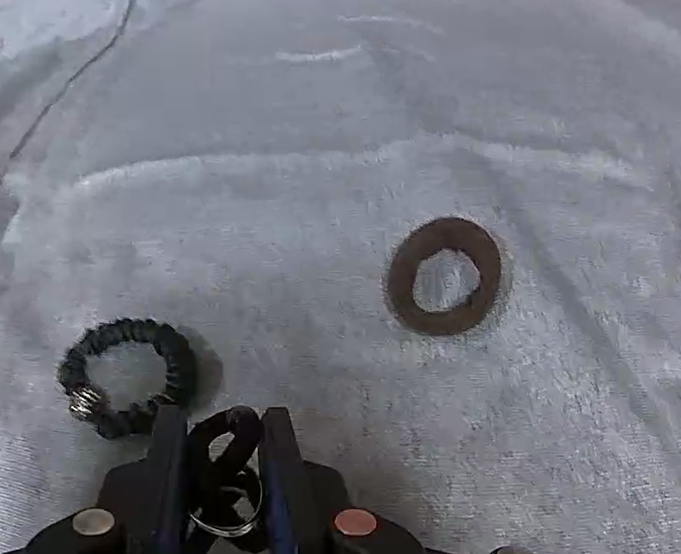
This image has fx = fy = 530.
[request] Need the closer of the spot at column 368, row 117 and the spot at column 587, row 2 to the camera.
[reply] spot at column 368, row 117
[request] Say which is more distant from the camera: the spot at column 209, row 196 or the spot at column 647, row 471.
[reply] spot at column 209, row 196
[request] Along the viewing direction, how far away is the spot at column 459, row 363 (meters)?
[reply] 0.183
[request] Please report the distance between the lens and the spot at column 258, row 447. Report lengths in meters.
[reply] 0.113
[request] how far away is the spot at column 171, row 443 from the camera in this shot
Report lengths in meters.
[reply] 0.102
